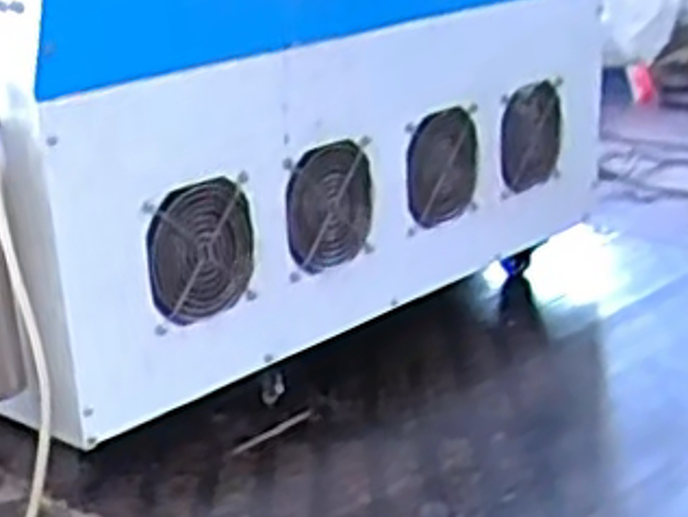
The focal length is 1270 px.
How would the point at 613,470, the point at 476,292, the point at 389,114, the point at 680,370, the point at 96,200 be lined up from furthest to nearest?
1. the point at 476,292
2. the point at 680,370
3. the point at 389,114
4. the point at 613,470
5. the point at 96,200

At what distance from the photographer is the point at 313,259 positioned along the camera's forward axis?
114.6cm

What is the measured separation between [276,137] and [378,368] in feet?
0.93

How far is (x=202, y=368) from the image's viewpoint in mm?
1052

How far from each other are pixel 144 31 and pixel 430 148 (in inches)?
14.14

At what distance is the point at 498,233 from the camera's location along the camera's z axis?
4.456 ft

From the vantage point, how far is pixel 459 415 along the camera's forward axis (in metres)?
1.14

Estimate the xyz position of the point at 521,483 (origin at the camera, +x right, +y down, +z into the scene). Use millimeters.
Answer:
(143, 180, 1012)

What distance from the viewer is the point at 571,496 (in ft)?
3.30

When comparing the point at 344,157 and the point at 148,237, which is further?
the point at 344,157

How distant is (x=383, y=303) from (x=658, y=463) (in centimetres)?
30.1

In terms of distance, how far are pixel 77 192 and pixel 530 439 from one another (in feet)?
1.47

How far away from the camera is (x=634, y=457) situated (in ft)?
3.56

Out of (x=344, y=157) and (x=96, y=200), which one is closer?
(x=96, y=200)

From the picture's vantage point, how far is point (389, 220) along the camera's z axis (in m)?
1.21

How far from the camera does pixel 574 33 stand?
1.40 meters

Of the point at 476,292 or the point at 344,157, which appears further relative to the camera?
the point at 476,292

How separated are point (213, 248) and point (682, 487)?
0.43 m

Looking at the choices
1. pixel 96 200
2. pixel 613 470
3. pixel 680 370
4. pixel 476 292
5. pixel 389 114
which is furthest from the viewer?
pixel 476 292

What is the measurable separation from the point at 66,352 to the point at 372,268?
0.34 metres

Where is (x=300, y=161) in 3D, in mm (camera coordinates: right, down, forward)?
(-37, -82, 1097)

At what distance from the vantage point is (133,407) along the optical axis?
39.43 inches

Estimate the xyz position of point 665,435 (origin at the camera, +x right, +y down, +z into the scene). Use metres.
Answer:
(0.284, 0.157, 1.121)
